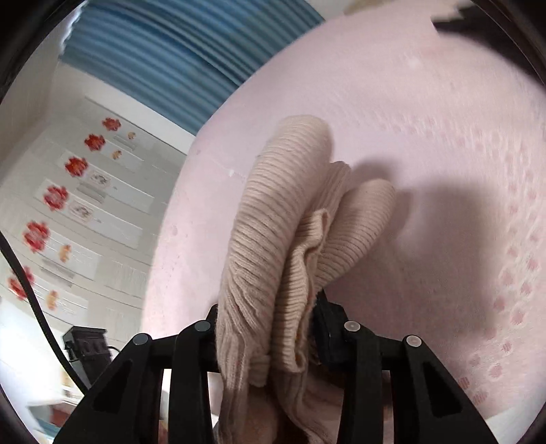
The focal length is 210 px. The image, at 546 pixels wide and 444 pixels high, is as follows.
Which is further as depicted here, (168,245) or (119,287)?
(119,287)

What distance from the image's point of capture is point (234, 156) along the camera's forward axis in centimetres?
59.8

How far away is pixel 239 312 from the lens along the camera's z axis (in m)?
0.075

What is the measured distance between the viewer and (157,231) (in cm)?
176.9

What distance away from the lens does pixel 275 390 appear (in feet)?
0.243

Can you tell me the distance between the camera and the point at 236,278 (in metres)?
0.078

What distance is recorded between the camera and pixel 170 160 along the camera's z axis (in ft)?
7.277

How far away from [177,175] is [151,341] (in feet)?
8.363

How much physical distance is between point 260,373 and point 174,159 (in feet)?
8.919

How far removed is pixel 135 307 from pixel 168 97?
2.089m

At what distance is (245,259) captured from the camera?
0.080m

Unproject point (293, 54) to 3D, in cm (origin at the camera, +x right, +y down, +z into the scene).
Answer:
(8.1, -85.1, 73.9)

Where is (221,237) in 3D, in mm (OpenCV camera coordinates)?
(-121, 13, 447)

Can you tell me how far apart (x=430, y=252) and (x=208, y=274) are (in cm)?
40.3

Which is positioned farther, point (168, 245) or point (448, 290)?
point (168, 245)

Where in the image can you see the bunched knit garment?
(290, 239)

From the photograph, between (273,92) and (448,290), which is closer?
(448,290)

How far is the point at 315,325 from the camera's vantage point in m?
0.084

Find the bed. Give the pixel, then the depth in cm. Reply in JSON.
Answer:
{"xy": [426, 143], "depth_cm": 18.6}
